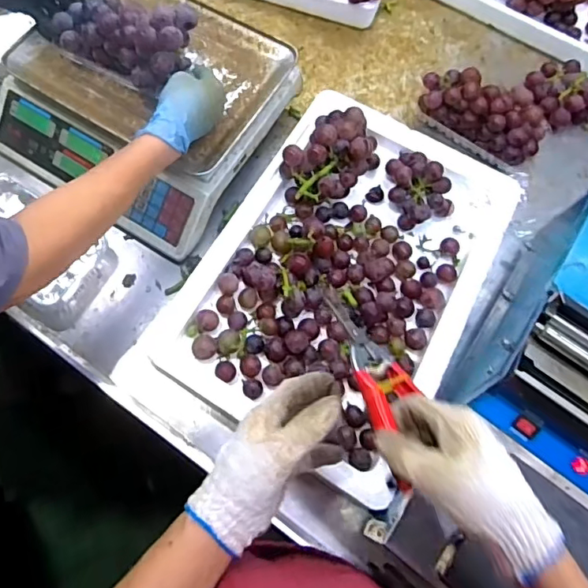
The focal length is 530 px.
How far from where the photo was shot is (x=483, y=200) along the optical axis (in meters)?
0.72

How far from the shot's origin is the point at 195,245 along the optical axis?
0.67 m

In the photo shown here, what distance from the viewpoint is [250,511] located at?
0.42 metres

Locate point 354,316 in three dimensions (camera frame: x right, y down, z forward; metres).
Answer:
(0.070, 0.021, 0.665)

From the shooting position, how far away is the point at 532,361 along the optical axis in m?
0.52

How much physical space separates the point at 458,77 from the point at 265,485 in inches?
24.47

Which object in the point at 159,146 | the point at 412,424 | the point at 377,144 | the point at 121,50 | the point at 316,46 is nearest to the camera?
the point at 412,424

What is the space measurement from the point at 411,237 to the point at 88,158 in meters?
0.44

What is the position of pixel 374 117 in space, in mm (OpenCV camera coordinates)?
(117, -261, 761)

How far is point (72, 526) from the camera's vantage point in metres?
1.33

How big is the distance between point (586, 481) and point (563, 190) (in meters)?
0.43

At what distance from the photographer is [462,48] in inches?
34.36

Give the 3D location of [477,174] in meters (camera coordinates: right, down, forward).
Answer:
(0.243, -0.166, 0.725)

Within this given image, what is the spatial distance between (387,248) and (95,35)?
1.492 feet

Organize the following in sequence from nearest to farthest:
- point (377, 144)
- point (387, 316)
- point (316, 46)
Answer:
point (387, 316) < point (377, 144) < point (316, 46)

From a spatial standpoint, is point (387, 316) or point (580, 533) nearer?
point (580, 533)

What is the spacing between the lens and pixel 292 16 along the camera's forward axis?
0.86 meters

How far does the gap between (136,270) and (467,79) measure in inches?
20.81

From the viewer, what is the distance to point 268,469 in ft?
1.37

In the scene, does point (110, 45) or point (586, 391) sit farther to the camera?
point (110, 45)

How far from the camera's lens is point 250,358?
2.057 ft

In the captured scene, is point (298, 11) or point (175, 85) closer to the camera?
point (175, 85)

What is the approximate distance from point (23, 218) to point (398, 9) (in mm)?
768
